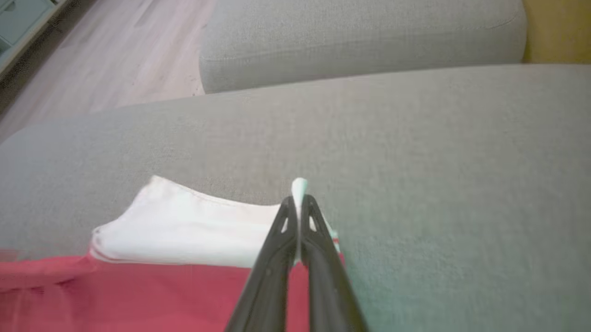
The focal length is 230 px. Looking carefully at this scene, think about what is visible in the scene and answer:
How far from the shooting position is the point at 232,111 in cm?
27.2

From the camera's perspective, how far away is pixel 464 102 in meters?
0.211

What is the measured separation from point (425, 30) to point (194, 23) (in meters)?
1.266

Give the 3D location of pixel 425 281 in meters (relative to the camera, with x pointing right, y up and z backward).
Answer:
(0.087, -0.065, -0.150)

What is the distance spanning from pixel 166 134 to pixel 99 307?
7.46 inches

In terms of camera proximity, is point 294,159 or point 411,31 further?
point 411,31

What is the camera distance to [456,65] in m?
0.324

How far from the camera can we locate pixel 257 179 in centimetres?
21.2

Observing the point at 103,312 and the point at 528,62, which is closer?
the point at 103,312

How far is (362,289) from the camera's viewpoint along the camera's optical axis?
0.155 meters

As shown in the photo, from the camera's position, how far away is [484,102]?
20.6 cm

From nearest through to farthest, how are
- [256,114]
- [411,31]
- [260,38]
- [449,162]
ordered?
[449,162] < [256,114] < [411,31] < [260,38]

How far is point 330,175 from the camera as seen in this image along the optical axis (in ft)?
0.649

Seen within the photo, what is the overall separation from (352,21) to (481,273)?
358 mm

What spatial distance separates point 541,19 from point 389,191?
393 mm

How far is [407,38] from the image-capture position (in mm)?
317

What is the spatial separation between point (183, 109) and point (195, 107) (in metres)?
0.016

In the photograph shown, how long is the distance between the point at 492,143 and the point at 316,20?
0.307m

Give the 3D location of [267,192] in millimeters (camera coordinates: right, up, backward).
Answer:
(-26, -7, -202)

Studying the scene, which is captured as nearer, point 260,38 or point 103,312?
point 103,312

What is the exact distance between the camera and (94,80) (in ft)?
3.833

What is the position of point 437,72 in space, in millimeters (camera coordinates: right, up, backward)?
(154, 123, -244)

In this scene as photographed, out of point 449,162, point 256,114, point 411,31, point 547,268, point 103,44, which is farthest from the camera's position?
point 103,44
